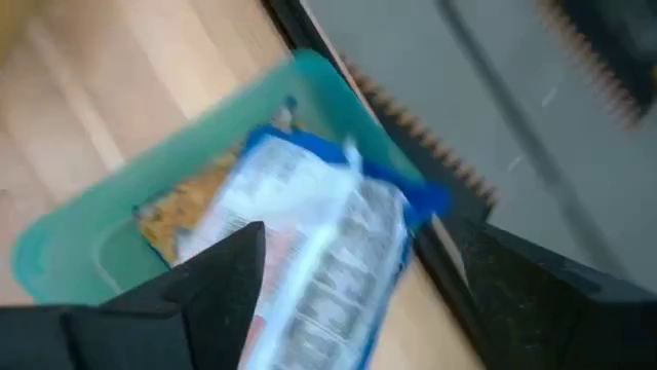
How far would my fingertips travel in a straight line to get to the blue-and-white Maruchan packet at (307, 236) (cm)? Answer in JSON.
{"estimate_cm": 5.9}
